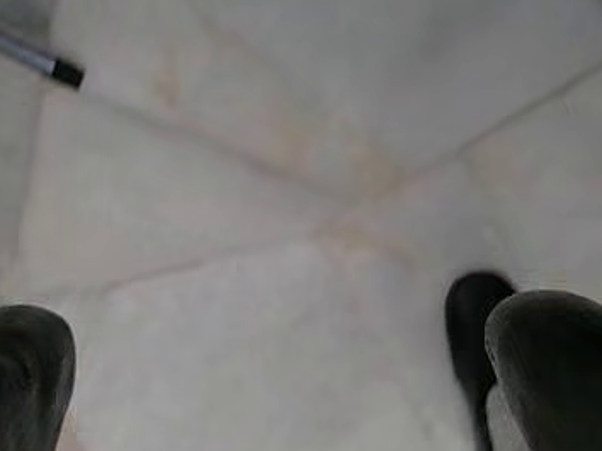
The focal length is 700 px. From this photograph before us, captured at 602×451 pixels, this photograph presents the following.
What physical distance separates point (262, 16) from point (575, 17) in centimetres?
27.7

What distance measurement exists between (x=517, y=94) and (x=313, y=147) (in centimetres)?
18.6

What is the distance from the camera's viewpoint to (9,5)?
0.698 meters

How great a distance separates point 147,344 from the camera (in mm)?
664

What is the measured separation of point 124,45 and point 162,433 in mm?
384

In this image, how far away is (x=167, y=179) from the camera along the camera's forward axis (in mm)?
669

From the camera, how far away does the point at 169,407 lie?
0.658 metres

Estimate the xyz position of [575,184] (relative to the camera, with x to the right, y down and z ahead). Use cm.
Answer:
(24.1, -3.4, 63.1)

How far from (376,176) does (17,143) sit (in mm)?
363

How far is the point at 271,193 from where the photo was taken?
25.84 inches

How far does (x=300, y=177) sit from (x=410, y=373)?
0.209 m

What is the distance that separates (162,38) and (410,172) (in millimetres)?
271

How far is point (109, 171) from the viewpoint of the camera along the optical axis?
2.219 ft

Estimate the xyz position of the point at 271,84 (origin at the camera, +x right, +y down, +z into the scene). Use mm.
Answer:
(-29, -131, 661)

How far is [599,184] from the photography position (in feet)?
2.064

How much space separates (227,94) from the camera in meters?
0.665

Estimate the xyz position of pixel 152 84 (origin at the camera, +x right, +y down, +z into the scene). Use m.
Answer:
(-0.145, -0.136, 0.675)

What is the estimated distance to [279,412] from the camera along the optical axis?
64.5cm
